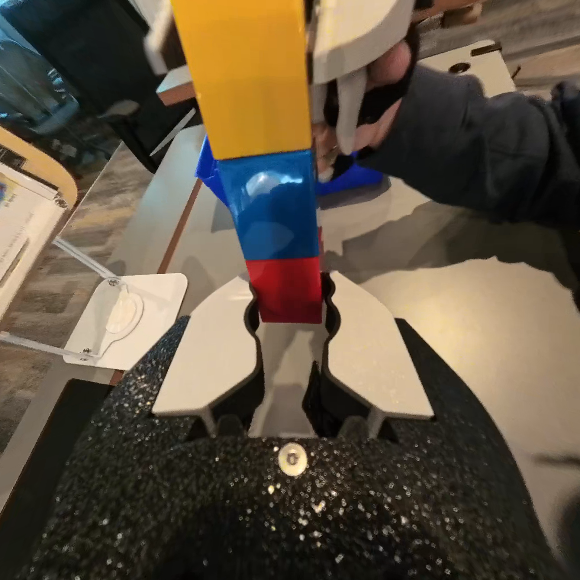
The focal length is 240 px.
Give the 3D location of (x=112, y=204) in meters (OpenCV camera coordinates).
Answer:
(-1.527, -0.738, 2.089)

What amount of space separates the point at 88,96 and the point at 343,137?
141.4 cm

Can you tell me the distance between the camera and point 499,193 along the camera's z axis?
0.250 metres

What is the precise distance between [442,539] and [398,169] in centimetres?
26.4

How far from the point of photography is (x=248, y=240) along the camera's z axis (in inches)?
3.81

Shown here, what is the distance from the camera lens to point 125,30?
1.040 m

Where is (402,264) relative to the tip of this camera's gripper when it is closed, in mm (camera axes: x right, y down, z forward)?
(145, -24, 171)

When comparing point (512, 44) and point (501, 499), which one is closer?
point (501, 499)

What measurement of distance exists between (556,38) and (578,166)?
6.933 ft

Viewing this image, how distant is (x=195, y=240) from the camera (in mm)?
466

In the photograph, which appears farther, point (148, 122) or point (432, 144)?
point (148, 122)

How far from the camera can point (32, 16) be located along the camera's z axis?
861mm

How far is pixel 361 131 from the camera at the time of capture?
17.1cm

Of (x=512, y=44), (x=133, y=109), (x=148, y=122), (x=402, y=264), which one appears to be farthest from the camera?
(x=512, y=44)

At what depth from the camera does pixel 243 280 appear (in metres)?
0.115

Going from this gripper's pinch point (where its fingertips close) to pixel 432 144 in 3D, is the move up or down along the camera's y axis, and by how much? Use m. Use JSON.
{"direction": "up", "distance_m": 0.120}

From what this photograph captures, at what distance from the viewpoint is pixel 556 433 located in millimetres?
204

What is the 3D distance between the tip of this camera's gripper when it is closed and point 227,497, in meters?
0.111

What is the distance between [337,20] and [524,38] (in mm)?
2418

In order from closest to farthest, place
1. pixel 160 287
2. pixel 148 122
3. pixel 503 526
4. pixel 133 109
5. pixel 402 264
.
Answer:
1. pixel 503 526
2. pixel 402 264
3. pixel 160 287
4. pixel 133 109
5. pixel 148 122

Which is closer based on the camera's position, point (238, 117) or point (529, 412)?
point (238, 117)

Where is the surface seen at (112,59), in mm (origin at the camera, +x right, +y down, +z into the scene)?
(-747, -969, 1024)

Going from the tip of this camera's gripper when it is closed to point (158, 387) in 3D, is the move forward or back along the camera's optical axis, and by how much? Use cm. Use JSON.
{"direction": "back", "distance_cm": 7.7}

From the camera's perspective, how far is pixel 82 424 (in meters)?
0.354

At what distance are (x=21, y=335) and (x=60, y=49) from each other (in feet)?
5.553

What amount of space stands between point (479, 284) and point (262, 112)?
0.306m

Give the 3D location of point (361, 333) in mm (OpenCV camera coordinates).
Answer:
(25, 15, 86)
